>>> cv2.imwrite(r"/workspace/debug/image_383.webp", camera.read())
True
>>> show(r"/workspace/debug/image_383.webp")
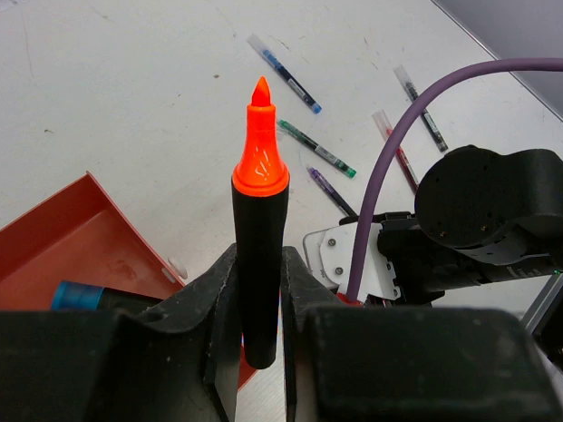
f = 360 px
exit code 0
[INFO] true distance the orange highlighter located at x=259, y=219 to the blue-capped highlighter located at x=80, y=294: 22.5 cm
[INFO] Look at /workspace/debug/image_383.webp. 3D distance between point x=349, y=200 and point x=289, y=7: 30.5 cm
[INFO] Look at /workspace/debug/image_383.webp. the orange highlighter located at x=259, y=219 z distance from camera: 10.4 cm
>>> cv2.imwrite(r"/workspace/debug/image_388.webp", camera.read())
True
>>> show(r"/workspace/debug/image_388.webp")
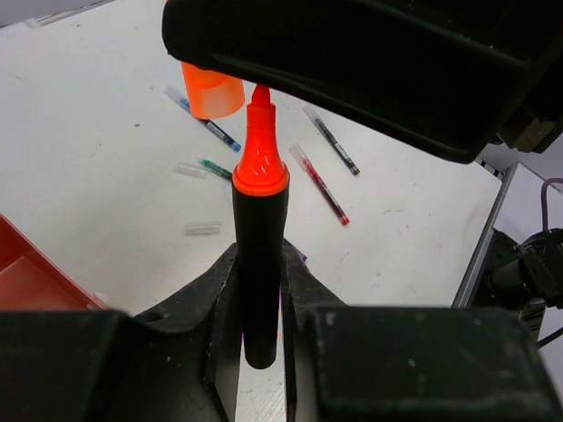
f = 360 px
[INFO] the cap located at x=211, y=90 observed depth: 9.6 cm
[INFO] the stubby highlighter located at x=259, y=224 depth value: 10.5 cm
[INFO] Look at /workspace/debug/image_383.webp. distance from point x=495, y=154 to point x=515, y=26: 54.4 cm
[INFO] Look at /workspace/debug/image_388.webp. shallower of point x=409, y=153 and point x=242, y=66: point x=242, y=66
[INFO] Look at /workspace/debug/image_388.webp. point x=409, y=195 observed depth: 55.9 cm
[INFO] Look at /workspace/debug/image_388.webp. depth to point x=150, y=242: 40.6 cm
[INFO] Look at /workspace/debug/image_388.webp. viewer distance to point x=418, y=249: 51.4 cm
